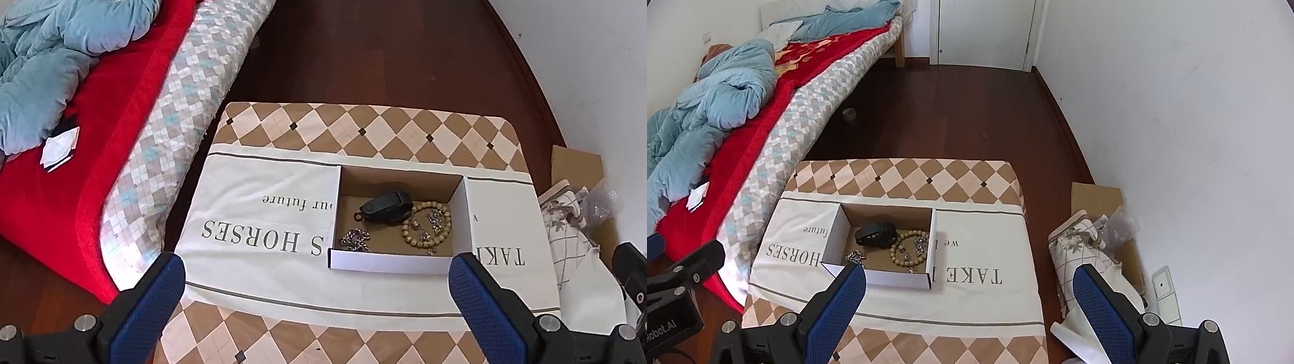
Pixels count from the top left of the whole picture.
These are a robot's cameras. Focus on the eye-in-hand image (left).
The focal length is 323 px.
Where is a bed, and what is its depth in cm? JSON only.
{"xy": [146, 77], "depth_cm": 59.3}
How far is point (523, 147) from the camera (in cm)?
110.6
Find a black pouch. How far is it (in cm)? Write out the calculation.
Position in the image: (385, 207)
Endpoints: (364, 221), (411, 199)
Apparent span = sqrt((411 - 364)^2 + (221 - 199)^2) = 52 px
True span ≈ 7.2 cm
Depth = focal length * true span / apparent span = 323 * 7.2 / 52 = 44.7 cm
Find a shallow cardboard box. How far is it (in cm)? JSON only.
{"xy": [389, 262], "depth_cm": 36.9}
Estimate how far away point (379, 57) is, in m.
1.43
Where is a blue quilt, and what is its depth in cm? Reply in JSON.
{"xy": [51, 51], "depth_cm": 57.8}
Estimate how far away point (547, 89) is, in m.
1.14
